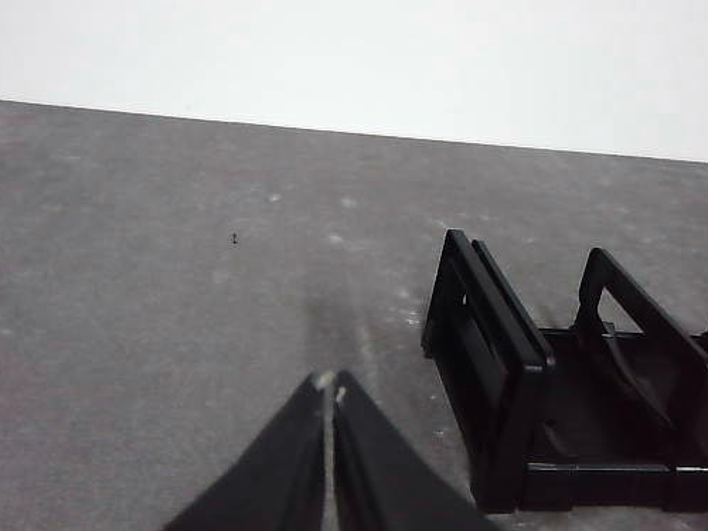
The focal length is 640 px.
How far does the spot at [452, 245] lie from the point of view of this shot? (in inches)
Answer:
It's roughly 13.5 in from the lens.
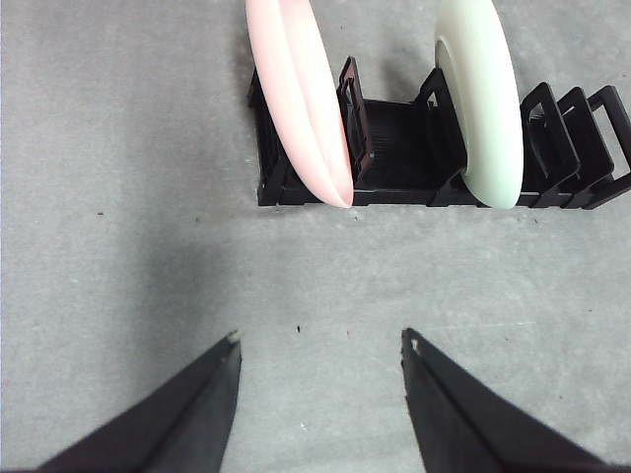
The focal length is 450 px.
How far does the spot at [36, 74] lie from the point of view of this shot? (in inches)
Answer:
It's roughly 14.9 in from the lens.
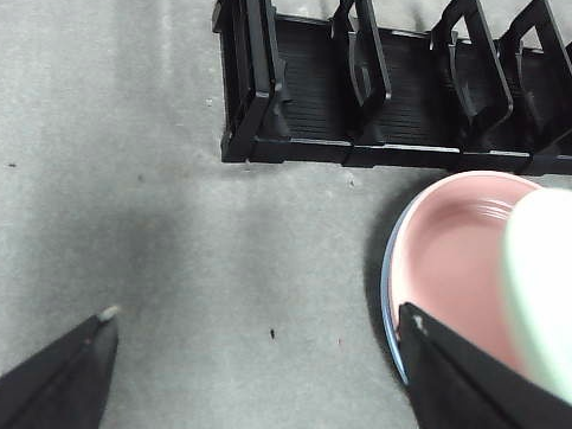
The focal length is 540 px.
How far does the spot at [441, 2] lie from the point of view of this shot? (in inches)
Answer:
It's roughly 18.8 in from the lens.
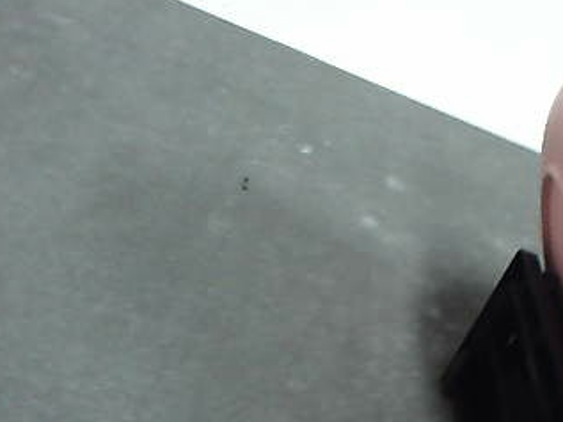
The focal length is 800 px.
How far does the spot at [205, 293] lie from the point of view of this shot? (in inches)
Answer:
It's roughly 14.5 in from the lens.
